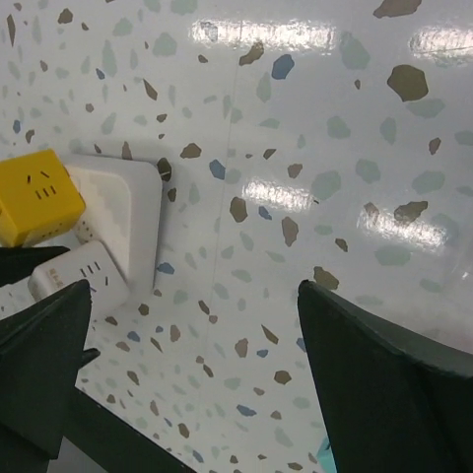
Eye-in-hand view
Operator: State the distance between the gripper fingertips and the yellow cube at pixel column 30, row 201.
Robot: 19.6 cm
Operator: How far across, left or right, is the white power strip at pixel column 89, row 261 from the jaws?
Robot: 8.4 cm left
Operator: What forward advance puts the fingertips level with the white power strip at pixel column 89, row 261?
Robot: 10.3 cm
